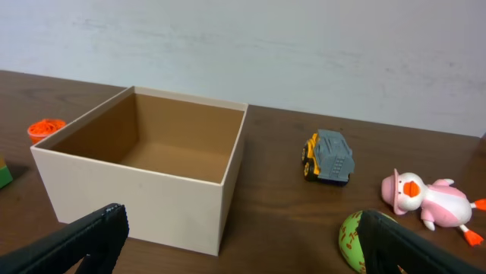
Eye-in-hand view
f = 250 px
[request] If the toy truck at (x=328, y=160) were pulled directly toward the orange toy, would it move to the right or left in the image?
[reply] left
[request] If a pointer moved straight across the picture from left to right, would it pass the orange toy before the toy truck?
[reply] yes
